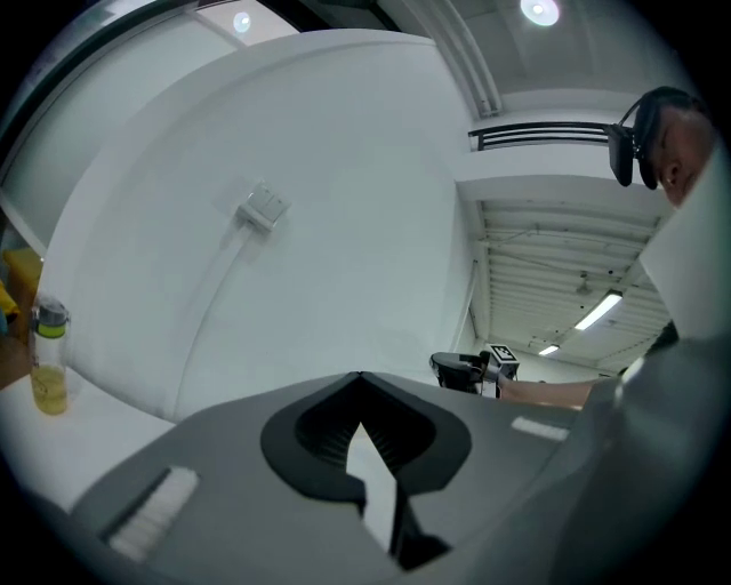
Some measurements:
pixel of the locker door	not in view
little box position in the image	column 264, row 208
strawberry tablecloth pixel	not in frame
